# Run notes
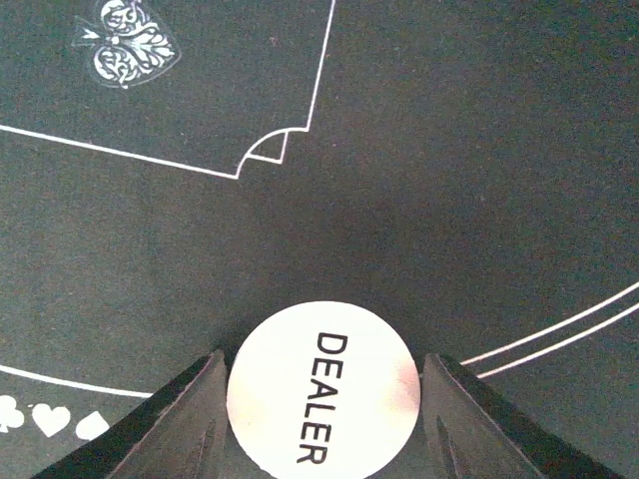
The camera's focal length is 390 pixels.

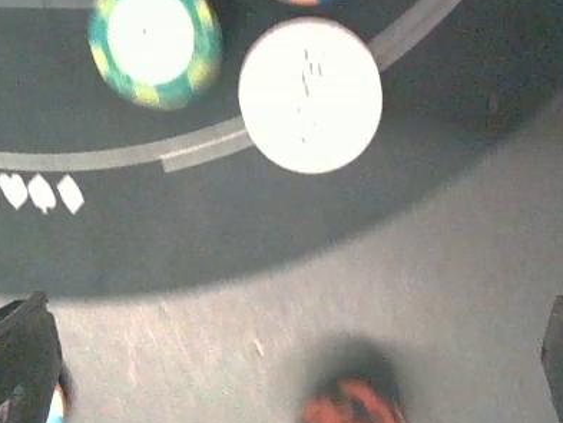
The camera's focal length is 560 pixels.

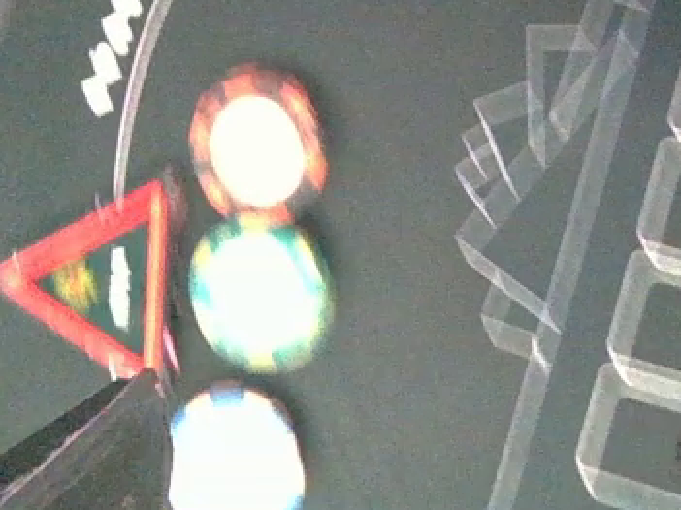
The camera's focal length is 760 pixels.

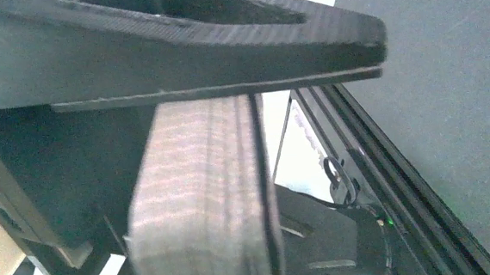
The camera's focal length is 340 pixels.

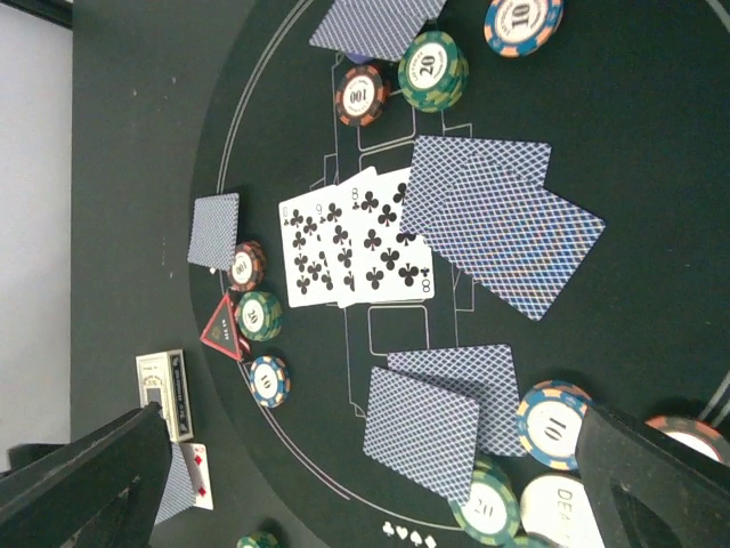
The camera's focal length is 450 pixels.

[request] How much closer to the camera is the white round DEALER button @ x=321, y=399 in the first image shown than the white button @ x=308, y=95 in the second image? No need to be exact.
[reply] 90 mm.
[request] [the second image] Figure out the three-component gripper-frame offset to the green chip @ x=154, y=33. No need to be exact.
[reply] 45 mm to the left, 23 mm up and 98 mm forward.
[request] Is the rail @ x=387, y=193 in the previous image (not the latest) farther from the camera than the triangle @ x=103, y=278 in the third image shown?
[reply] Yes.
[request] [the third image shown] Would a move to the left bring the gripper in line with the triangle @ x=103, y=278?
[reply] Yes.
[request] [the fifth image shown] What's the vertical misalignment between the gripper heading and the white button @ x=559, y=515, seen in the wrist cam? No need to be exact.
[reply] 143 mm down.
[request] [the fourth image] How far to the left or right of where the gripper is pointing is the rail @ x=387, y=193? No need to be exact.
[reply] 154 mm to the right.
